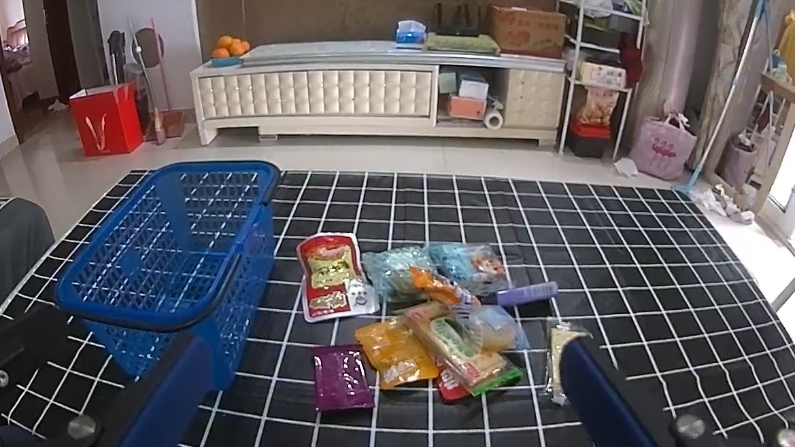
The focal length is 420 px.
Prompt: Determine the physical width of the small purple packet. Give it in metres. Just the number.
Response: 0.051

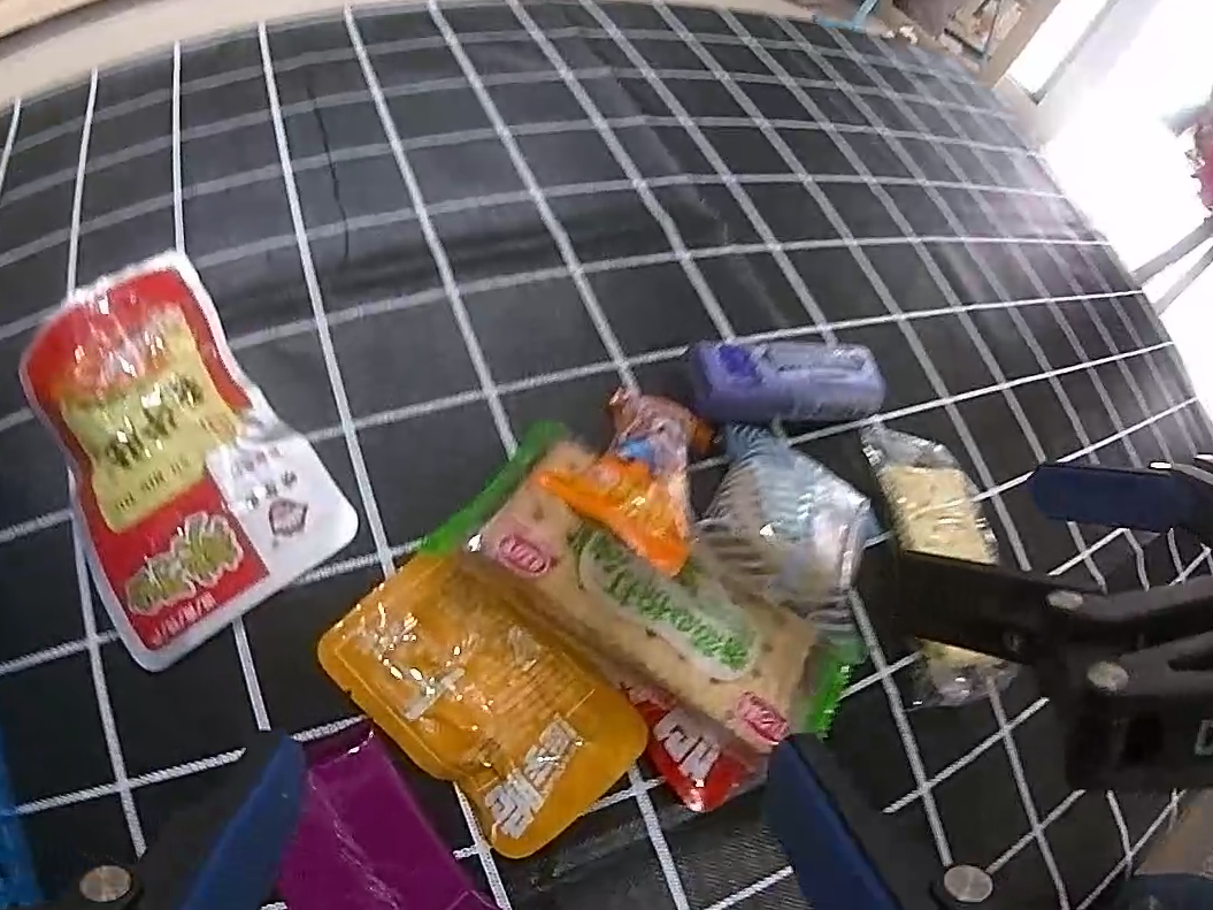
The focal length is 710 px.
Prompt: Determine the physical width of the yellow packet at [478, 697]. Give it in metres. Just the number.
Response: 0.053

